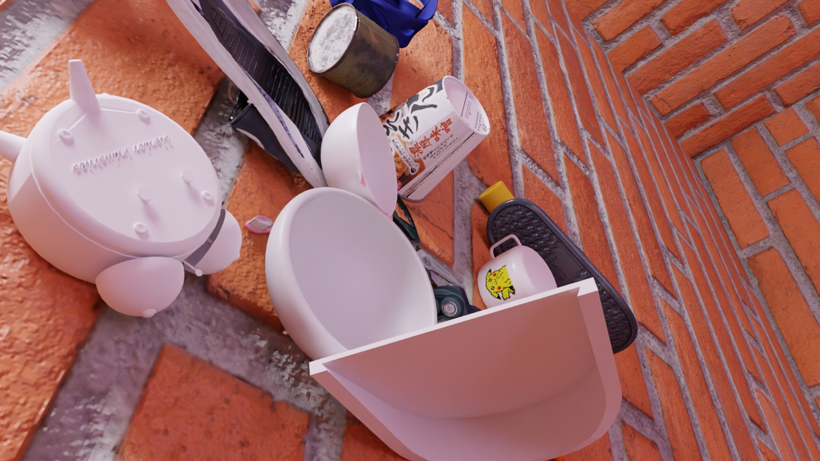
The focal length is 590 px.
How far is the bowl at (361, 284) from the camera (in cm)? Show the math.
Edge pixels: (317, 187), (364, 346)
Physical size parallel to the image plane ≈ 14.3 cm
Size in pixels = √((364 − 317)² + (346 − 187)²) = 166 px
Distance from the camera = focal length × physical size / size in pixels = 590 × 14.3 / 166 = 50.8 cm
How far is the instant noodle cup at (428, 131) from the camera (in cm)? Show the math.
Edge pixels: (395, 166), (484, 111)
Physical size parallel to the image plane ≈ 13.1 cm
Size in pixels = √((484 − 395)² + (166 − 111)²) = 105 px
Distance from the camera = focal length × physical size / size in pixels = 590 × 13.1 / 105 = 73.6 cm
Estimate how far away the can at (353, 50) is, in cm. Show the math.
Edge pixels: (316, 27), (391, 77)
Physical size parallel to the image plane ≈ 11.1 cm
Size in pixels = √((391 − 316)² + (77 − 27)²) = 90 px
Distance from the camera = focal length × physical size / size in pixels = 590 × 11.1 / 90 = 72.8 cm
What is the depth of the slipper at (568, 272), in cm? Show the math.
Edge pixels: (493, 209), (636, 336)
Physical size parallel to the image plane ≈ 27.6 cm
Size in pixels = √((636 − 493)² + (336 − 209)²) = 191 px
Distance from the camera = focal length × physical size / size in pixels = 590 × 27.6 / 191 = 85.3 cm
